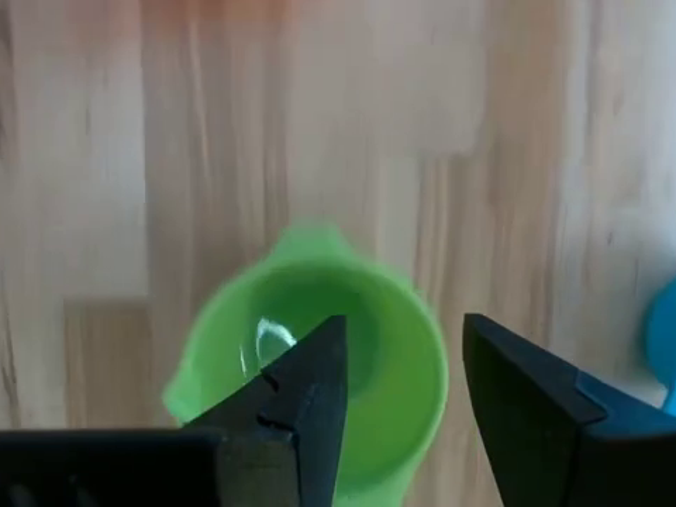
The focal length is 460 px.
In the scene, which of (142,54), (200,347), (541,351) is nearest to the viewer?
(541,351)

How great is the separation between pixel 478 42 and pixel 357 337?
12.6cm

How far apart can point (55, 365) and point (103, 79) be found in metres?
0.11

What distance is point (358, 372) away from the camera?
180mm

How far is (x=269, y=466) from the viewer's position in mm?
46

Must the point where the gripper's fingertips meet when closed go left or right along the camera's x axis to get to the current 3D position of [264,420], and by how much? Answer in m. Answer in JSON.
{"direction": "left", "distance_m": 0.028}

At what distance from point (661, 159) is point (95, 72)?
230 millimetres

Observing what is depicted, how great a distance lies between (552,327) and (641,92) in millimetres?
106

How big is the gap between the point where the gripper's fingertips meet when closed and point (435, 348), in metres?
0.03

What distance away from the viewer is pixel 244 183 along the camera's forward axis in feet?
0.59

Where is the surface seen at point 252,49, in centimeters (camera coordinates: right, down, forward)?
(-3.2, -7.7, 17.6)

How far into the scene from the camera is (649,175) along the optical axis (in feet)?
0.61

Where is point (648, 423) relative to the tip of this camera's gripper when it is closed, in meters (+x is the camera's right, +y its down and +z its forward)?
(0.022, 0.003, -0.052)

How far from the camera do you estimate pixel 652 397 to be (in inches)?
7.63

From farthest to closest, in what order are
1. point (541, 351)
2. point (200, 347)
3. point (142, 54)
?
point (142, 54) → point (200, 347) → point (541, 351)

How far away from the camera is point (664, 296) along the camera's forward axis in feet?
0.60

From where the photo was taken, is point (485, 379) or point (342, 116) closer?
point (485, 379)

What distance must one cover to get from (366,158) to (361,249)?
0.04m

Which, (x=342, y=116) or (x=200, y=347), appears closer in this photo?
(x=200, y=347)

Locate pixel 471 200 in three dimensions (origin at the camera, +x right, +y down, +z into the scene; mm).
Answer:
(55, -22, 184)

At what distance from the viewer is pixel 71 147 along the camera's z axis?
17.7 cm

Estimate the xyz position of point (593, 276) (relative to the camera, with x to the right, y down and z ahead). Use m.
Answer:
(0.110, 0.010, 0.189)

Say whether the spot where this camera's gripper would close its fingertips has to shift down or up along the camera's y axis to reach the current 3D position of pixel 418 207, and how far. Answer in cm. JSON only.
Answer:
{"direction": "up", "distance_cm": 3.8}

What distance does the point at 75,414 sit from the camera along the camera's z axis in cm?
18.5

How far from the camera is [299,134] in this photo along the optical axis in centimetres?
18.0
